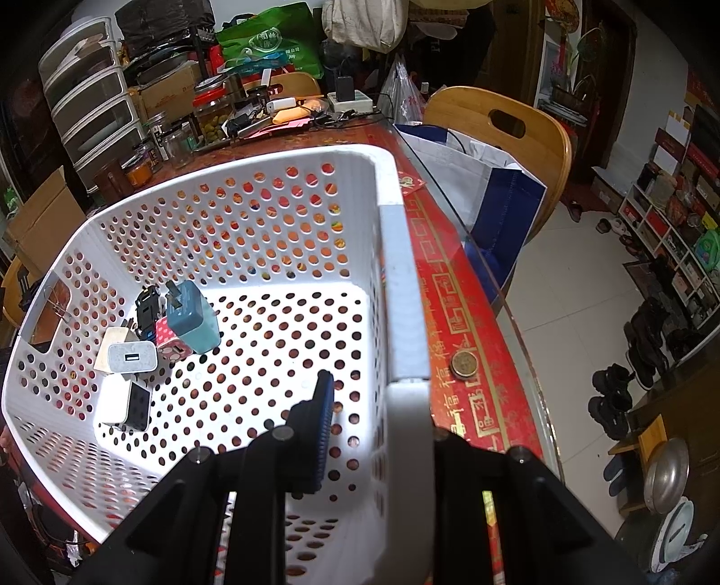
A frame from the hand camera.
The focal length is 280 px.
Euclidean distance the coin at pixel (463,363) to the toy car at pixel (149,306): 29.2 centimetres
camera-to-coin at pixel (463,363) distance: 20.3 centimetres
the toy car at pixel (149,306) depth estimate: 21.9 centimetres
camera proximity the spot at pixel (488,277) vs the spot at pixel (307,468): The spot at pixel (307,468)
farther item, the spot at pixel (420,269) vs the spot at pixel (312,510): The spot at pixel (420,269)
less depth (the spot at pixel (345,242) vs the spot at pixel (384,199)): The spot at pixel (384,199)
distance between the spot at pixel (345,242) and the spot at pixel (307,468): 16.2 centimetres
